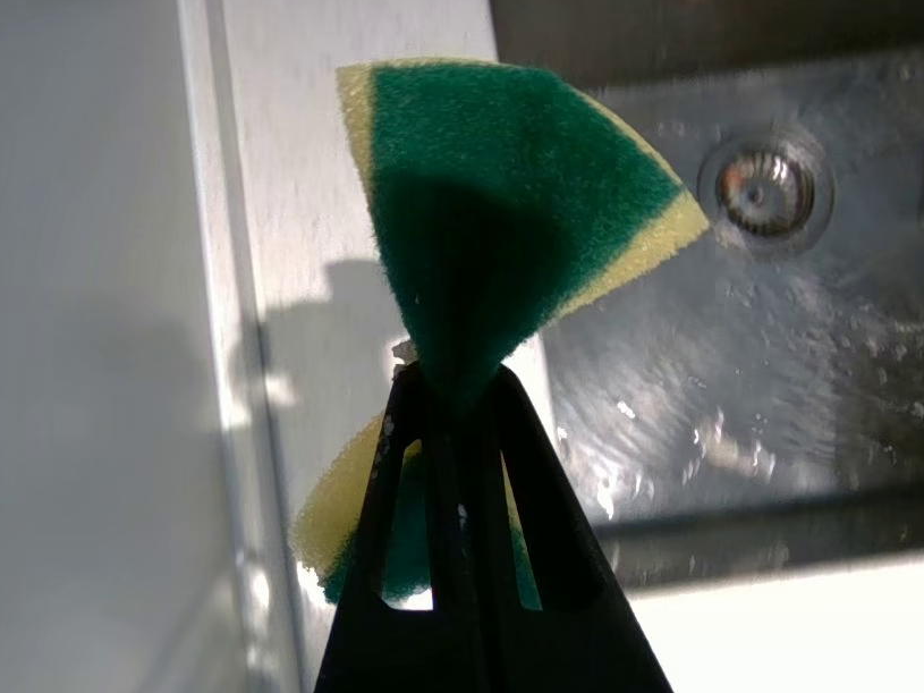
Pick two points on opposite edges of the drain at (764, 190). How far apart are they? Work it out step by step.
Actual span ~ 11.7 cm
Opposite edges: (756, 133), (775, 256)
Apparent span = sqrt((775 - 756)**2 + (256 - 133)**2) = 124 px
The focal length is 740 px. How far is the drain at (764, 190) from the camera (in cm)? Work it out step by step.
Distance = focal length * actual span / apparent span = 740 * 11.7 / 124 = 69.8 cm
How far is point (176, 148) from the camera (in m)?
0.357
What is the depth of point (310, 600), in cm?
39.9
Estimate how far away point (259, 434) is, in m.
0.386
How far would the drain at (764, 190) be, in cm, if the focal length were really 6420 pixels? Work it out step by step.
Distance = focal length * actual span / apparent span = 6420 * 11.7 / 124 = 605.8 cm
